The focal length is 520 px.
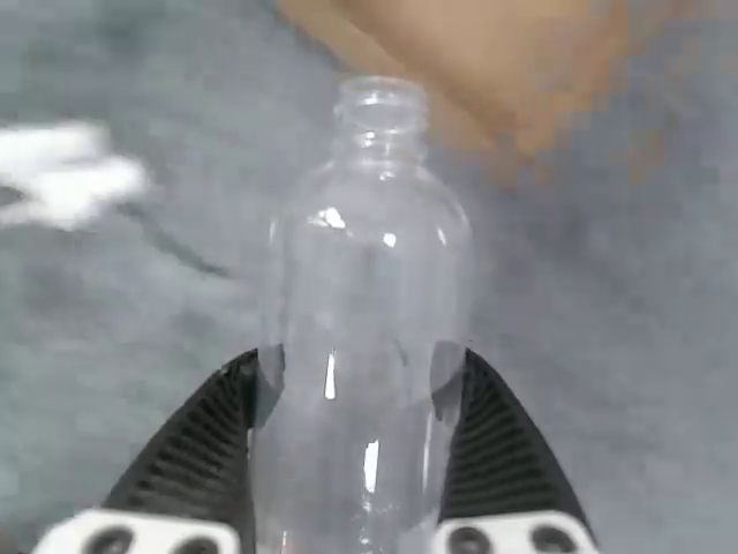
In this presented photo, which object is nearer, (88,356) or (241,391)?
(241,391)

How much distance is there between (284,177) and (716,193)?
208 mm

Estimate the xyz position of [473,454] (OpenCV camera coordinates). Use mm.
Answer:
(18, 33, 98)

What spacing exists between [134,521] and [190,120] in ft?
0.627

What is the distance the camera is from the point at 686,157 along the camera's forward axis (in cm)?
25.1

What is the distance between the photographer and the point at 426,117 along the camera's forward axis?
0.788 feet

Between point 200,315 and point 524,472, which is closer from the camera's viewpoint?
point 524,472

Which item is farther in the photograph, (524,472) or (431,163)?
(431,163)

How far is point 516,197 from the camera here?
0.246 meters

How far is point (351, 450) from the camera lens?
0.437ft

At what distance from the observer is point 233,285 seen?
0.242 metres

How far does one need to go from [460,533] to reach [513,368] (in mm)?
191

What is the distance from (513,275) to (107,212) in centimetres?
18.9

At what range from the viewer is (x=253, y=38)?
9.16 inches

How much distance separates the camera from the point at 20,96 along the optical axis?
0.730ft

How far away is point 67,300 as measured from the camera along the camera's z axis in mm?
237

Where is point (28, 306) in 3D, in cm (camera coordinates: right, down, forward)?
(-15.9, 1.3, 23.6)

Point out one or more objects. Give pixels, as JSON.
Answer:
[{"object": "box", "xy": [496, 57]}, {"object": "clear bottle", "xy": [362, 287]}]
